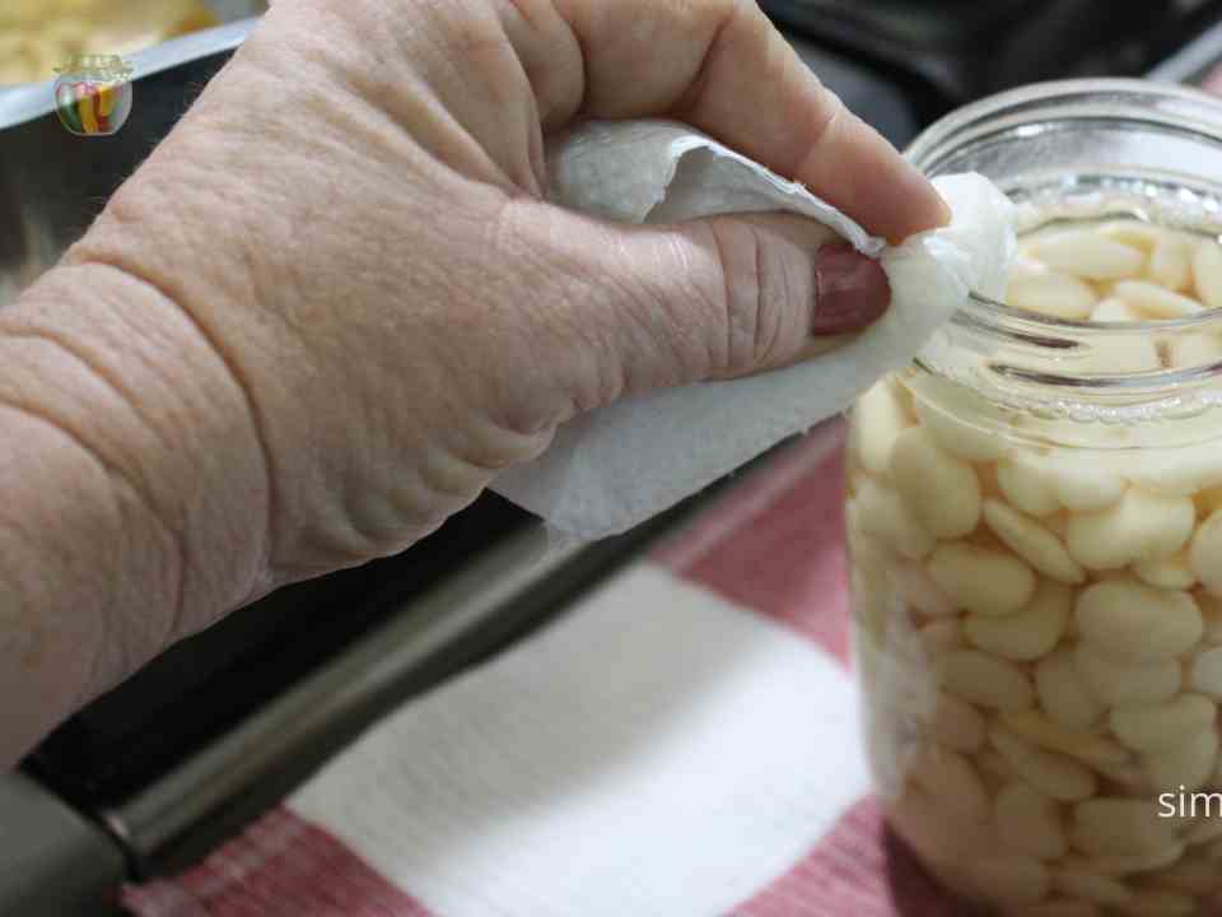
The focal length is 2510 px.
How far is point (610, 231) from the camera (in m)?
0.331
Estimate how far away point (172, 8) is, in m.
0.418
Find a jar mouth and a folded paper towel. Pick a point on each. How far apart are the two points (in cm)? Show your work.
Jar mouth: pixel (1152, 125), depth ≈ 41.9 cm
Folded paper towel: pixel (761, 405), depth ≈ 35.4 cm
Gap across the image ≈ 8.0 cm
Depth gap = 41.9 - 35.4 = 6.5 cm
Total distance = √(gap across the image² + depth gap²) = √(8.0² + 6.5²) = 10.3 cm
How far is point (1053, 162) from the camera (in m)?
0.424
